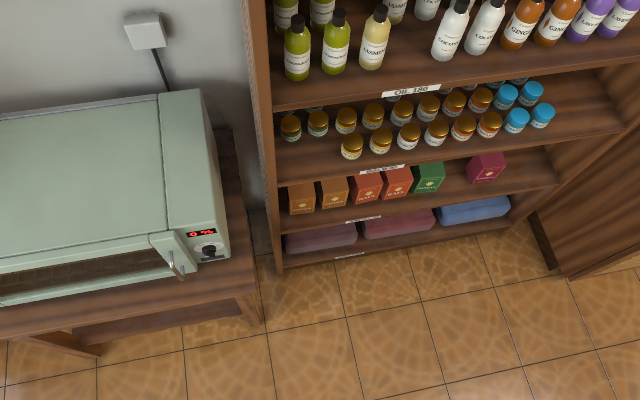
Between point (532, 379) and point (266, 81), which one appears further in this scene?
point (532, 379)

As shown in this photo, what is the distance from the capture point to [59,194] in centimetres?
94.0

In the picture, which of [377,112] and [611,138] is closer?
[377,112]

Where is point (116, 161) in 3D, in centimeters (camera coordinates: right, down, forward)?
(-43.0, -8.1, 97.8)

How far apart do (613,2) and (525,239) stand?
1.260 meters

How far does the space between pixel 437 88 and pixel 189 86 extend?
0.624m

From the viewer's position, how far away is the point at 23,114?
1.013 meters

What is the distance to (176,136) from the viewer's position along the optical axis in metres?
1.011

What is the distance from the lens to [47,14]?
88.4 centimetres

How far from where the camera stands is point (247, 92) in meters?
1.216

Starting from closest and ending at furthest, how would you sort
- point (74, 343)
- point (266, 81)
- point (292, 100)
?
point (266, 81)
point (292, 100)
point (74, 343)

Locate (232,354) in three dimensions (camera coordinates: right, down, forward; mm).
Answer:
(-315, 555, 1663)

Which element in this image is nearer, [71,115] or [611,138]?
[71,115]

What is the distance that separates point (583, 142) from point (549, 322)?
77.4cm

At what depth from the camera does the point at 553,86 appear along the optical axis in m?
1.228

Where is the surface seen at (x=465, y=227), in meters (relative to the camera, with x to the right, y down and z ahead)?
(0.562, 0.106, 1.787)

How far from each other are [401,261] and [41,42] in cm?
138.8

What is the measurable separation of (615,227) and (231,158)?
121.7 cm

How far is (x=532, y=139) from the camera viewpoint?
1.154m

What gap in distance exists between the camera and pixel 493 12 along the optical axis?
77.5cm

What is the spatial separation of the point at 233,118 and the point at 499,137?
2.337 ft

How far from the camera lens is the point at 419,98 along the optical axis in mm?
1188

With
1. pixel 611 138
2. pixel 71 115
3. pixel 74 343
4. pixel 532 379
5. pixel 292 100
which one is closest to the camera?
pixel 292 100
